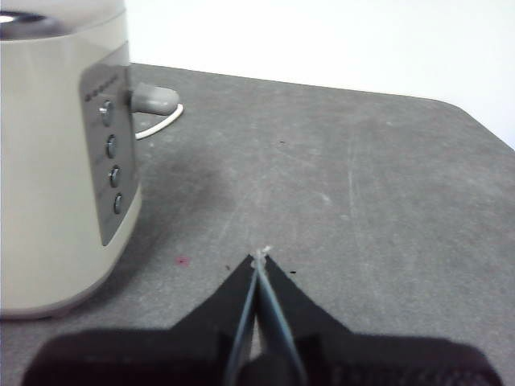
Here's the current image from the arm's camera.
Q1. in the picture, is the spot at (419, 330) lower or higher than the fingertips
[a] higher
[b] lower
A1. b

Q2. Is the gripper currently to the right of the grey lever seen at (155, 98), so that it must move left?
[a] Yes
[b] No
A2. a

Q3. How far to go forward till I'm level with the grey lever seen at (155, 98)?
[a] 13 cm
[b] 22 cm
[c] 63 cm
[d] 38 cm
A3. a

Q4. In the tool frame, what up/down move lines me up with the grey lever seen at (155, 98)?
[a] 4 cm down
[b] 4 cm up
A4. b

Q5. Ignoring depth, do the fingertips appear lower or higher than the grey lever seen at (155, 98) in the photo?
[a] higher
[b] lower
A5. b

